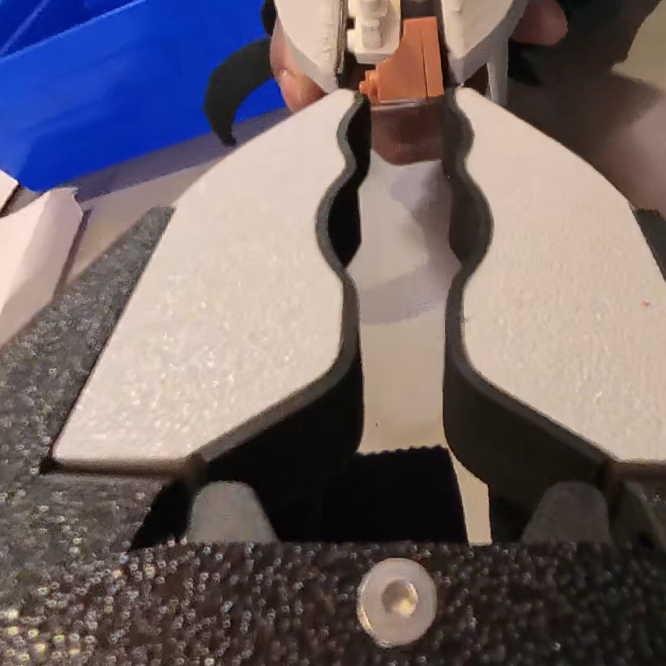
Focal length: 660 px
I want the depth gap: how far behind the point at (387, 326) is the point at (42, 205)? Use m. Number only.
0.138
Which is closer to the camera if you compare the point at (196, 274) and the point at (543, 47)?
point at (196, 274)
Compute the depth of the point at (33, 251) in camera coordinates. Use m. Number only.
0.395
So how far away from us is the point at (586, 439) in this picture? Use m. Number only.
0.067
What distance is there between the point at (543, 47) and the point at (196, 274)? Use m. Number only.
0.293
Depth of the point at (335, 179) from the viewer? Use m. Number only.
0.098
